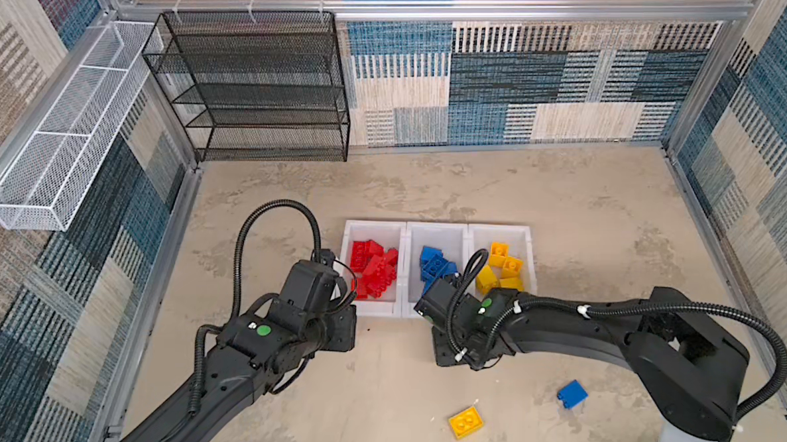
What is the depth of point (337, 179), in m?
1.169
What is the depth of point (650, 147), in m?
1.262
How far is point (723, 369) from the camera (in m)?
0.491
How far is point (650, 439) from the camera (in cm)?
81.7
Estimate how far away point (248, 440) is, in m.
0.821
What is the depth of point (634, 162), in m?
1.209
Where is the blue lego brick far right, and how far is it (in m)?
(572, 393), 0.852 m
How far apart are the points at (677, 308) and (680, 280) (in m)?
0.574
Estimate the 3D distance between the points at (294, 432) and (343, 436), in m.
0.083
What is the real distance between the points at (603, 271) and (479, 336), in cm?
47.1
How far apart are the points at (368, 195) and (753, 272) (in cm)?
80.4
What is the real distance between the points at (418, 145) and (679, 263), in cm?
64.0
